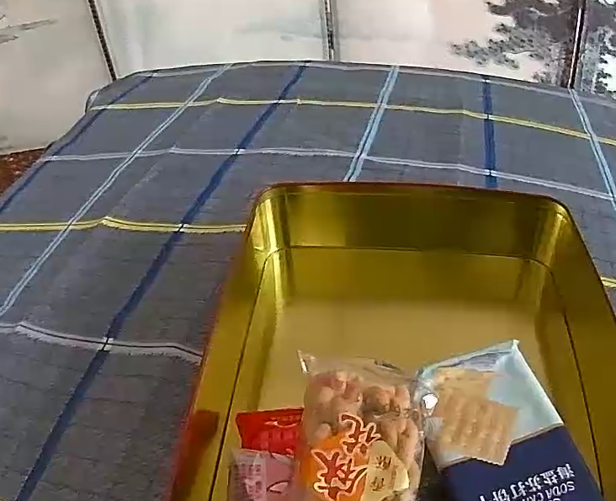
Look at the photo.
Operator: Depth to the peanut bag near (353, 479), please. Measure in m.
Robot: approx. 0.140m
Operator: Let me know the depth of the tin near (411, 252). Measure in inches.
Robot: approx. 12.2in
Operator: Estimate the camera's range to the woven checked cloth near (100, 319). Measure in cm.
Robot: approx. 29.4cm
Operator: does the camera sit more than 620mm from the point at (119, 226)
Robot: no
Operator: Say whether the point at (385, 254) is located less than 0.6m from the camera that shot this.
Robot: yes
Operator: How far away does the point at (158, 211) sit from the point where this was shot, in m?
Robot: approx. 0.378m
